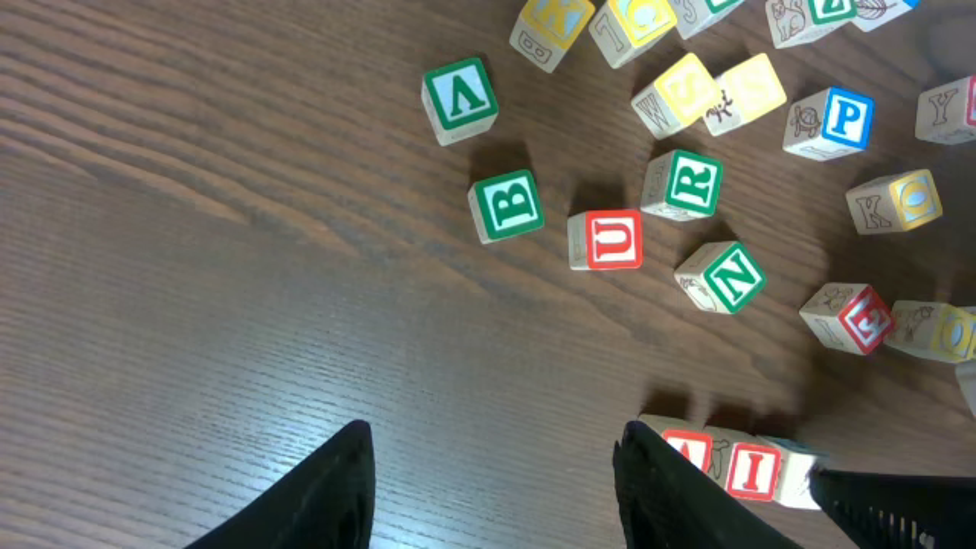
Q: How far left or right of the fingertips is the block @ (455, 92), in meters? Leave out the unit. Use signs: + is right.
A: -0.02
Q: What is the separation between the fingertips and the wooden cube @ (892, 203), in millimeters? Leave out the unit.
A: 307
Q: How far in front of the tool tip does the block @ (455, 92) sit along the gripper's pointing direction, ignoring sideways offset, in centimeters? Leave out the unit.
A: 19
